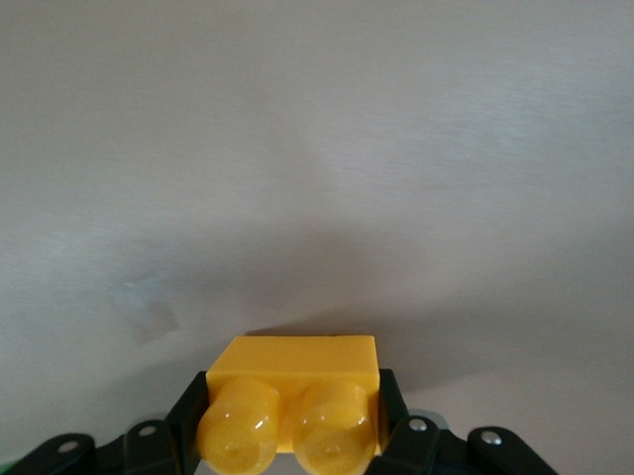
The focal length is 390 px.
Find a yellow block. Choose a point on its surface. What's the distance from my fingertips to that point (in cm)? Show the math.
Where the fingertips would meet: pixel (296, 386), depth: about 16.4 cm
Yellow block: pixel (300, 395), depth: about 13.3 cm
Ahead = object depth - fingertip depth = 13.3 - 16.4 = -3.1 cm
Right of the fingertips: about 0.4 cm
Down from the fingertips: about -0.9 cm
Total distance = sqrt(ahead^2 + right^2 + down^2) = sqrt((-3.1)^2 + 0.4^2 + (-0.9)^2) = 3.3 cm
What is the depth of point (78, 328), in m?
0.180
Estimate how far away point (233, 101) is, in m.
0.166
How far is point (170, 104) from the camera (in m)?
0.168
